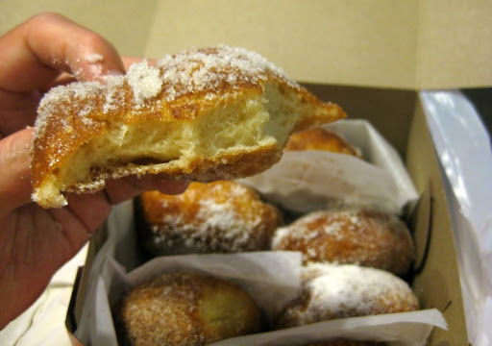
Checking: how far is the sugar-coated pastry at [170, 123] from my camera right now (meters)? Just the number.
0.23
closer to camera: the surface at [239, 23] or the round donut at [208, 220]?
round donut at [208, 220]
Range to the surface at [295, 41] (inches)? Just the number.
16
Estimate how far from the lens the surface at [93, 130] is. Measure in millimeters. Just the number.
225
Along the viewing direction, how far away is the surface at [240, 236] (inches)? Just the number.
13
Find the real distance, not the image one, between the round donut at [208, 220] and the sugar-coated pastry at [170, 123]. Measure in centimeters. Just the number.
12
